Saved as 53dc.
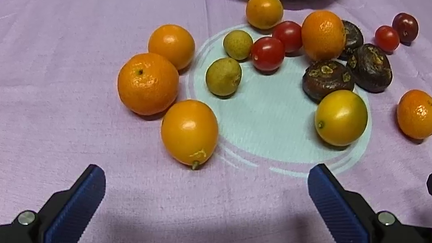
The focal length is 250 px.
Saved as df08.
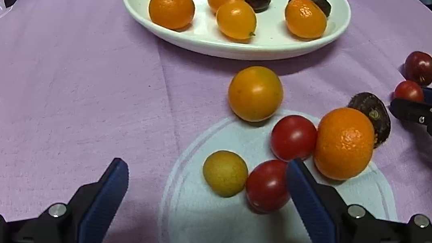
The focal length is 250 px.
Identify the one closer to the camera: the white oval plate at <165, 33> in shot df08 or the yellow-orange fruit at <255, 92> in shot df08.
the yellow-orange fruit
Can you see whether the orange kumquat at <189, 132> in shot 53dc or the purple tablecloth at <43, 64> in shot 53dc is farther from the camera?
the purple tablecloth
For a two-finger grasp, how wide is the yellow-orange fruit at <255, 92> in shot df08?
3.9 centimetres
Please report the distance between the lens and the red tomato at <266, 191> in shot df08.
12.2 centimetres
